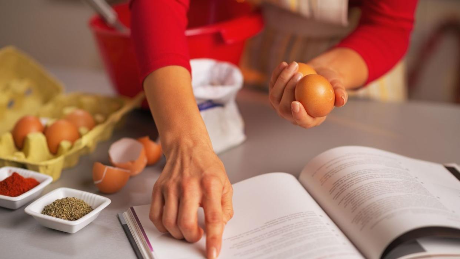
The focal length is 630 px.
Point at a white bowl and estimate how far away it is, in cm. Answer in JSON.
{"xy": [66, 223], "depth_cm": 69.7}
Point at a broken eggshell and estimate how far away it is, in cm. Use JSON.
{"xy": [128, 155], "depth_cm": 86.7}
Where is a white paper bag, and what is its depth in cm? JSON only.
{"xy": [218, 100], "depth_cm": 89.1}
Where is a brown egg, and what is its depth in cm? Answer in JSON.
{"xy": [315, 95], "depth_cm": 74.2}
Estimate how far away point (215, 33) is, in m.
0.970
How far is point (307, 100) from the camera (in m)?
0.742
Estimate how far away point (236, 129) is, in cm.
92.7
